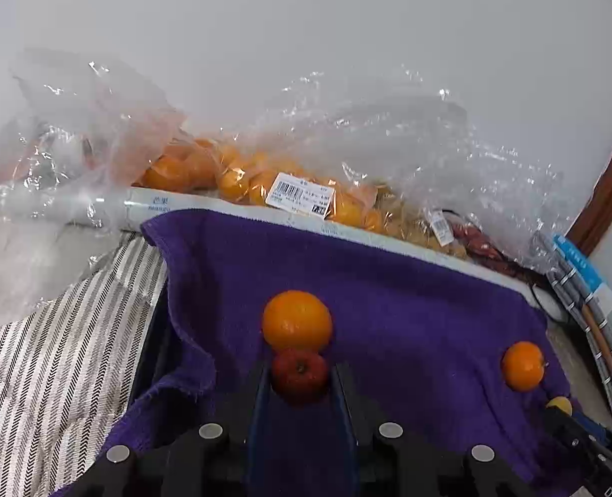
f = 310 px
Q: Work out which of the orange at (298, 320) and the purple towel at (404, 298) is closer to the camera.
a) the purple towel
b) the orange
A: b
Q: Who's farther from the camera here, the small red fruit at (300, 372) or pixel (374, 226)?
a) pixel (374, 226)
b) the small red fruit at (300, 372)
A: a
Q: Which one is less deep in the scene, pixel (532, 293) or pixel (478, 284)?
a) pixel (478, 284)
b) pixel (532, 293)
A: a
